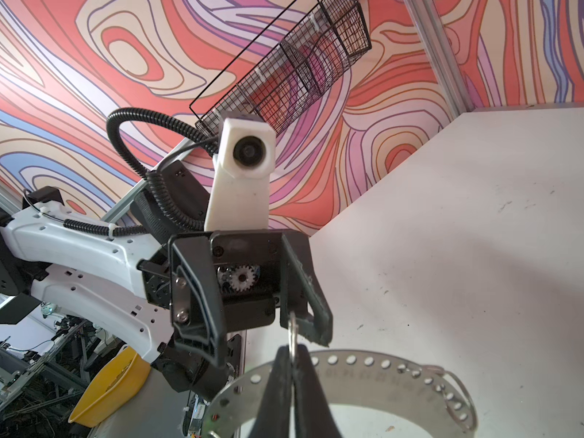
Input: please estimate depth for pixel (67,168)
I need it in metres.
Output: It's 0.588 metres away.
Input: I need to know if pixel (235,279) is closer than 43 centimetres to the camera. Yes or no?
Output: yes
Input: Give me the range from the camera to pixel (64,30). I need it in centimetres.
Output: The camera is 50.6 centimetres from pixel (64,30).
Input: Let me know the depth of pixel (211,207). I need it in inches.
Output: Its depth is about 6.8 inches.
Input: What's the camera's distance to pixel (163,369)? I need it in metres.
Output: Its depth is about 0.377 metres.
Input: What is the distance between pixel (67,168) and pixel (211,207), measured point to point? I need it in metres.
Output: I get 0.651 metres.
